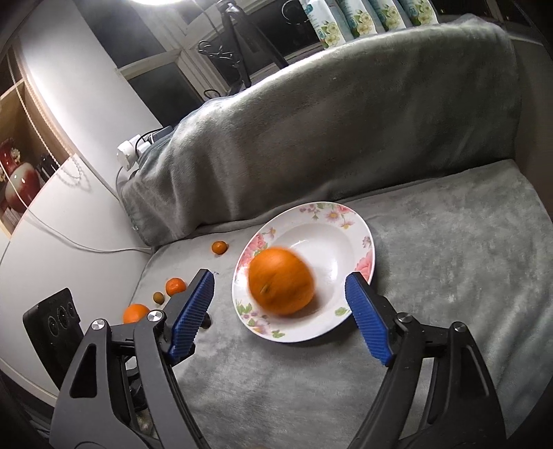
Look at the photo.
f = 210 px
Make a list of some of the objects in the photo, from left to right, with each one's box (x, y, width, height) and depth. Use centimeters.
1. gray blanket: [121, 16, 399, 230]; 21.2 cm
2. orange fruit: [123, 304, 27, 20]; 31.8 cm
3. orange fruit: [165, 278, 22, 19]; 34.2 cm
4. orange fruit: [211, 241, 17, 14]; 36.4 cm
5. white floral plate: [232, 202, 143, 141]; 24.6 cm
6. orange fruit: [248, 247, 67, 68]; 19.1 cm

